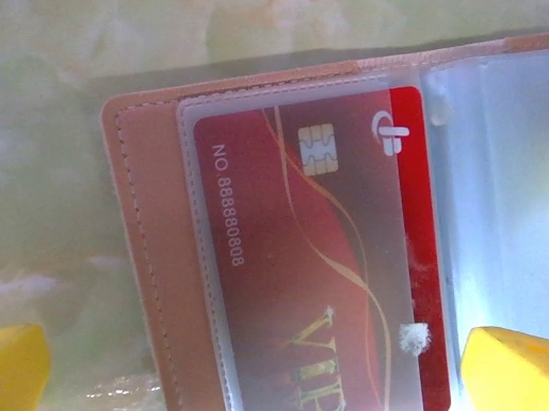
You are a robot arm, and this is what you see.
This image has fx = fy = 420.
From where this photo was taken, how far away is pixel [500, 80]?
109 millimetres
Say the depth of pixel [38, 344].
89 millimetres
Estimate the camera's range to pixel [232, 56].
97 millimetres
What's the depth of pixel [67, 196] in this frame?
92 millimetres
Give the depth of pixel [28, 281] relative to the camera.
92 millimetres
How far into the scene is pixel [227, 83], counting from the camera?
93 millimetres
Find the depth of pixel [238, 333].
98 millimetres
